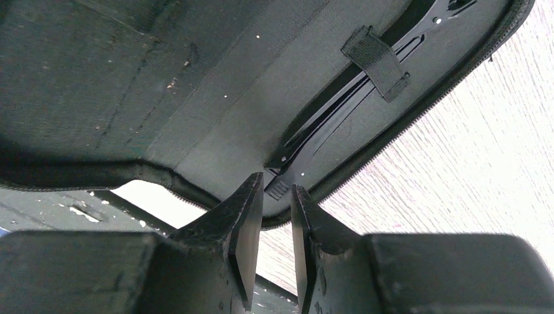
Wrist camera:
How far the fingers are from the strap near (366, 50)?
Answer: 0.087 metres
